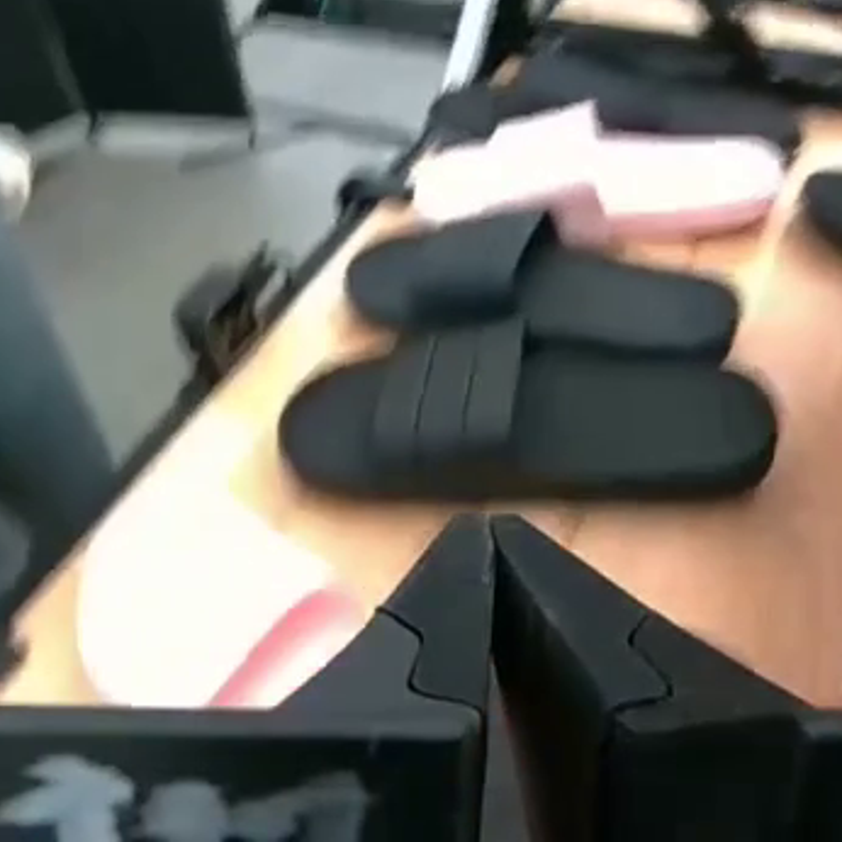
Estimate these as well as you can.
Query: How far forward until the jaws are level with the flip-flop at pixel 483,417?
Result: Roughly 25.2 centimeters.
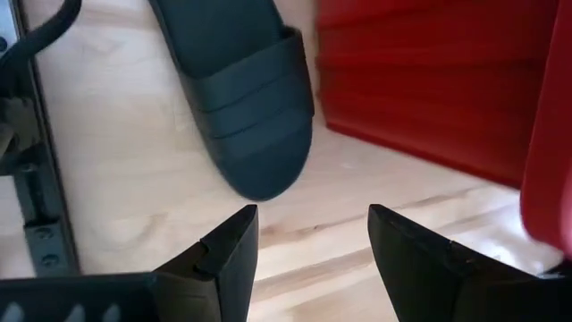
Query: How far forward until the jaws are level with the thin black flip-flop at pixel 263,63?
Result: Roughly 9.8 centimeters.
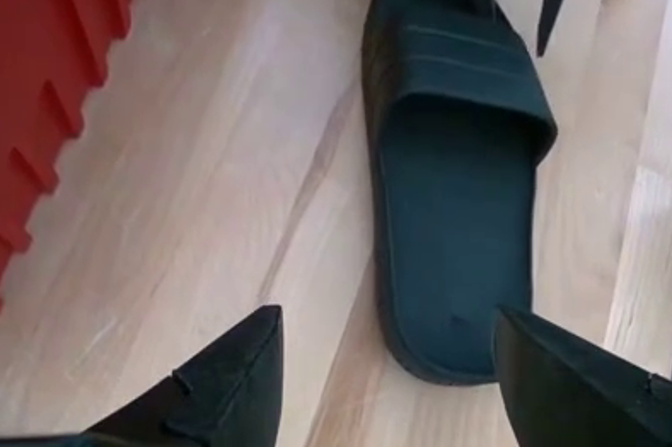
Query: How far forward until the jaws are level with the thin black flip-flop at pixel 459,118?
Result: Roughly 20.9 centimeters.
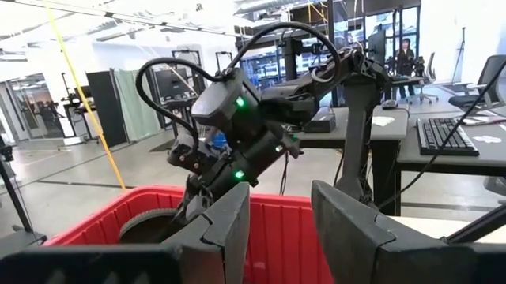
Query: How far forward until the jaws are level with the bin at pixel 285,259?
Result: Roughly 26.6 centimeters.
